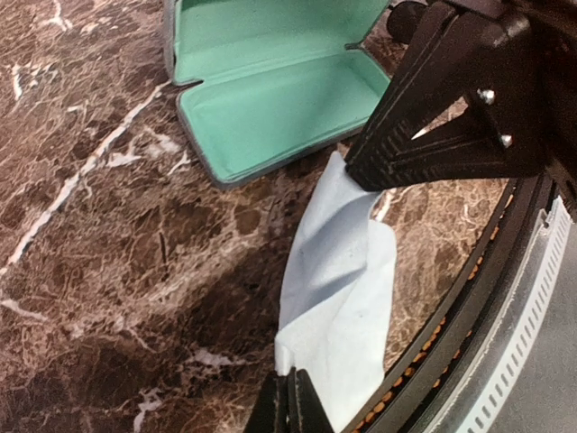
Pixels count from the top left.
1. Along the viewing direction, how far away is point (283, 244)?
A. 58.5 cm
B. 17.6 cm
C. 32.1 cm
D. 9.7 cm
B
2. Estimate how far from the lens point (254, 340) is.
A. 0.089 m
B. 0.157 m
B
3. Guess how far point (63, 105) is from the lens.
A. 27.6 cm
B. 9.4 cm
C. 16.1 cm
C
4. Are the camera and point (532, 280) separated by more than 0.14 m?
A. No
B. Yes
B
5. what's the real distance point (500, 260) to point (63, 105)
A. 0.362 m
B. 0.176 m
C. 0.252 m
A
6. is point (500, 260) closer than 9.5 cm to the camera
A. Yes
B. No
B
